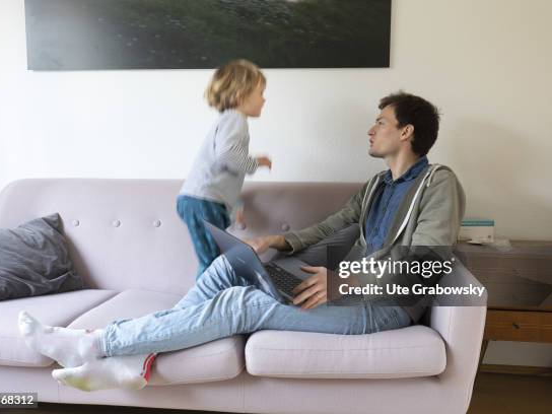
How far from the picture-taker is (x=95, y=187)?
7.39 feet

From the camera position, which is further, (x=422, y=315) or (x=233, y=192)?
(x=233, y=192)

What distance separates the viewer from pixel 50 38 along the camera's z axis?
7.89ft

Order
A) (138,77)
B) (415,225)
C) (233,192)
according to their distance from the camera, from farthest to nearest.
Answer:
(138,77), (233,192), (415,225)

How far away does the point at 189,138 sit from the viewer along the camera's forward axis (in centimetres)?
242

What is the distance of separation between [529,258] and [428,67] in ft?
2.87

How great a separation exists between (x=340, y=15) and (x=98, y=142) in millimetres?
1225

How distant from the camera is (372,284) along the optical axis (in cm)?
161

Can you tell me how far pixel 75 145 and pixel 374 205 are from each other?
4.72ft

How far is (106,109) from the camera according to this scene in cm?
244

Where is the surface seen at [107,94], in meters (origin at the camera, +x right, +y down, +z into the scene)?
(-0.77, -0.51, 2.43)

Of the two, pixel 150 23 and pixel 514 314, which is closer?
pixel 514 314

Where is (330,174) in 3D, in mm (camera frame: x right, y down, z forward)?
(241, -147, 2370)

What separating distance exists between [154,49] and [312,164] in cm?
86

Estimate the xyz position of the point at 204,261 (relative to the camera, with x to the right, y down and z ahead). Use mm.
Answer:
(-268, 203, 1993)

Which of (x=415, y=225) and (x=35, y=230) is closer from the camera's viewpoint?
(x=415, y=225)

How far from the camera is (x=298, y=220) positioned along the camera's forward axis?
6.92 feet

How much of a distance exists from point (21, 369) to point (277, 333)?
2.74 feet

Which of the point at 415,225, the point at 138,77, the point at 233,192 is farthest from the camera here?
the point at 138,77

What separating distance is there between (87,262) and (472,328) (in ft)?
4.89

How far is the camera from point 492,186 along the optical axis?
2.30 metres

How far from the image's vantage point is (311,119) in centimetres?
234

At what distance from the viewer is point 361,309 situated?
1.57m
